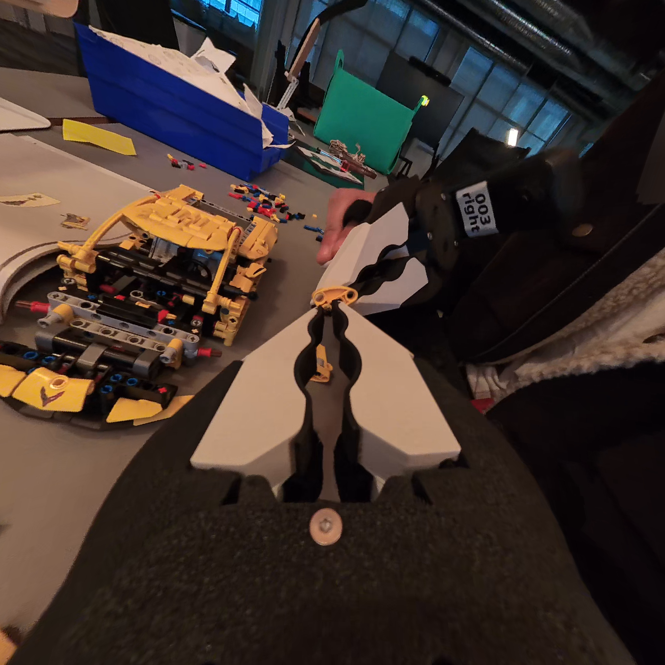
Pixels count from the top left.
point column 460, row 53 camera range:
4998mm.
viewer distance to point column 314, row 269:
380mm.
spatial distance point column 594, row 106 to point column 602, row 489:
7353mm.
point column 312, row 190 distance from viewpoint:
654mm.
